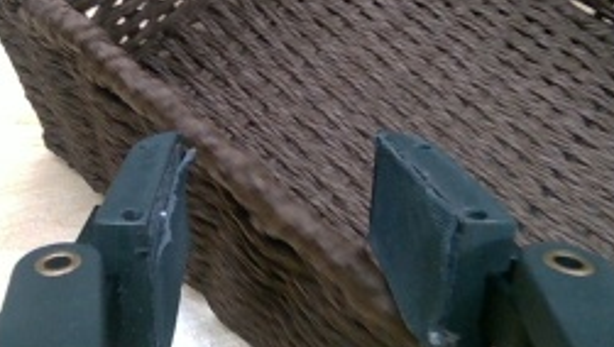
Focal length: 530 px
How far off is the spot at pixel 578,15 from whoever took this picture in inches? 12.0 inches
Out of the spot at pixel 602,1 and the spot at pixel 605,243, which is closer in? the spot at pixel 605,243
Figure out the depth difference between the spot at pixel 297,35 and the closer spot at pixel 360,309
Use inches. 6.8 inches
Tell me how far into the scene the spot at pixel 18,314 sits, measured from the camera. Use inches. 2.3 inches
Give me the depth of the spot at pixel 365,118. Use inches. 10.0 inches
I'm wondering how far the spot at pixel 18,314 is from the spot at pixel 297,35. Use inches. 9.2 inches
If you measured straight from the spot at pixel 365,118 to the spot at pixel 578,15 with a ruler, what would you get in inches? 5.6 inches
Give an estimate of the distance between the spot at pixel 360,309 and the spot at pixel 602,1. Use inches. 10.9 inches
